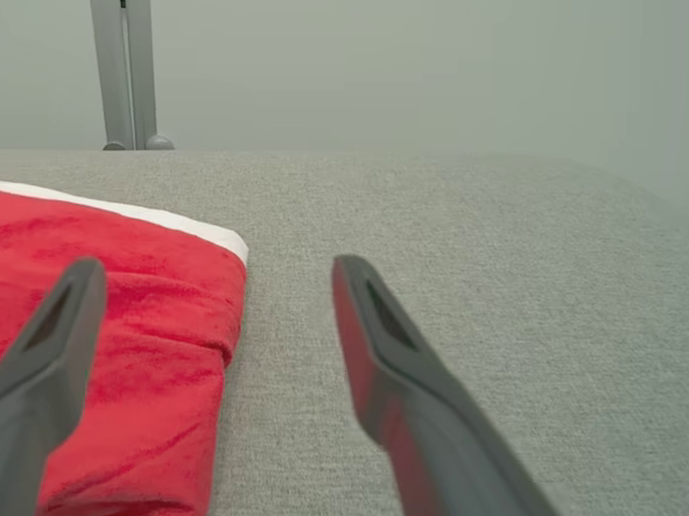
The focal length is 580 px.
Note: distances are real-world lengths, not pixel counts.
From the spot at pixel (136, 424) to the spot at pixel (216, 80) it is 51cm.
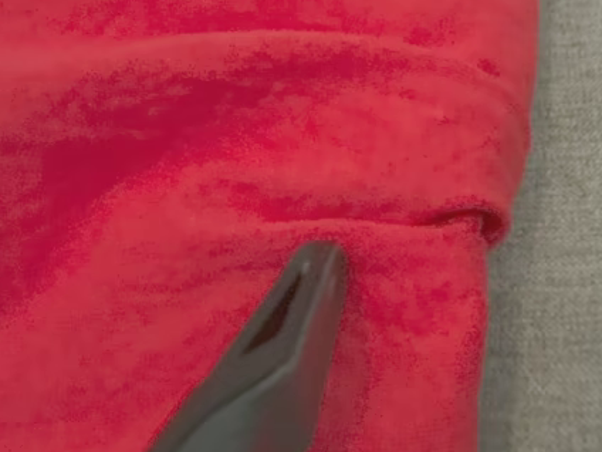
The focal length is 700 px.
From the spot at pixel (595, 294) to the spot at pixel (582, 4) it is 7cm.
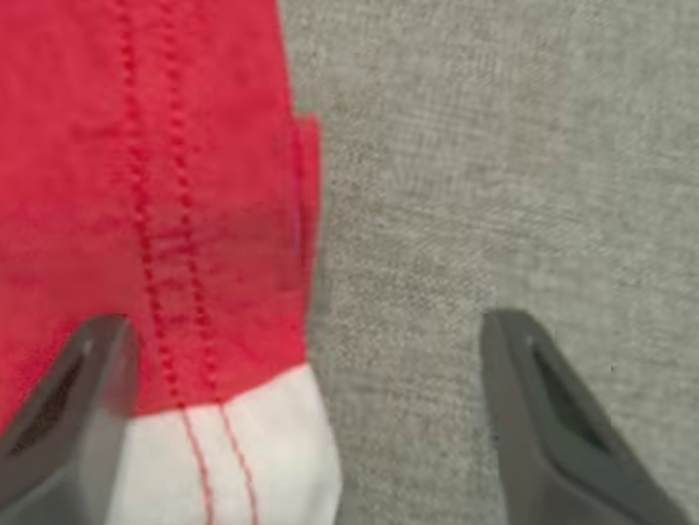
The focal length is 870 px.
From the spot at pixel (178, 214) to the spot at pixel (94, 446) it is 3cm.
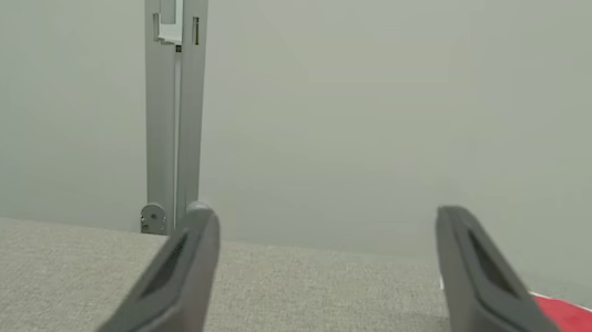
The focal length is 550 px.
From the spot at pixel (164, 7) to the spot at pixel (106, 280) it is 31cm.
